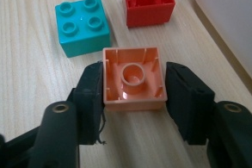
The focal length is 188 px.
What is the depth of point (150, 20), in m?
0.131
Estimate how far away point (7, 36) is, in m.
0.138
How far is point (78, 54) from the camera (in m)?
0.129
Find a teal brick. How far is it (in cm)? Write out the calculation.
Position in the image: (82, 26)
Endpoints: (76, 0), (88, 53)
Size in pixels = sqrt((88 - 76)^2 + (53 - 0)^2) = 54 px
Physical size ≈ 3.6 cm
Depth = focal length * physical size / size in pixels = 188 * 3.6 / 54 = 12.5 cm
